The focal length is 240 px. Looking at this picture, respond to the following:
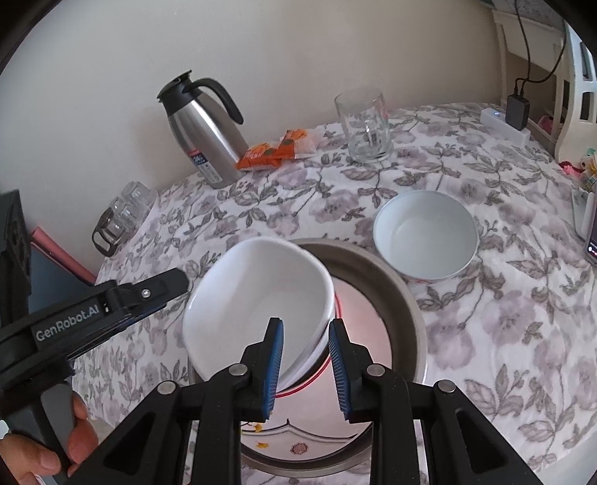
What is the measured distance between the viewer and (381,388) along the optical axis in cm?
6.1

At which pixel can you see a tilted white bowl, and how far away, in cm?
[259, 307], 18.8 cm

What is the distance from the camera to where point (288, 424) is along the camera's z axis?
0.17 meters

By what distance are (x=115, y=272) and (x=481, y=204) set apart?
852 millimetres

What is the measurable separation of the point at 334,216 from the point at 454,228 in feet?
0.56

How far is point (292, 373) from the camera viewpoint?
0.12 meters

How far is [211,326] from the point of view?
170mm

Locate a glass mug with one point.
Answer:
[365, 125]

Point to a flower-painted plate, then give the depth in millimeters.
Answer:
(298, 434), 160 millimeters

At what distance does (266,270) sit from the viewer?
0.606 ft

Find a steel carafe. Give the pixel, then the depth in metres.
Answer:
(205,133), 0.424 metres

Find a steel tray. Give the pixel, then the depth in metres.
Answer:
[398, 299], 0.188 metres

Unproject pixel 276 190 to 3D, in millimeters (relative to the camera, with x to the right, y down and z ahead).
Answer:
(-39, -94, 421)

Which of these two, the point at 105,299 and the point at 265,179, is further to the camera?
the point at 265,179

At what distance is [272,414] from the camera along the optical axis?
181 mm

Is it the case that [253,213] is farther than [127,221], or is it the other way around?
[127,221]

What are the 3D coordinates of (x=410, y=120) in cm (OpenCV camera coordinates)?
(23.8, -26.9, 42.5)

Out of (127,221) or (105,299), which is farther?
(127,221)

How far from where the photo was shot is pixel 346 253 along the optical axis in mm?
233

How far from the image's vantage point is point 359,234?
309mm

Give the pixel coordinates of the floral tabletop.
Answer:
[530, 318]

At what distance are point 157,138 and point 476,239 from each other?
77.1cm

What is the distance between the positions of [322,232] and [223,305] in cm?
19.0
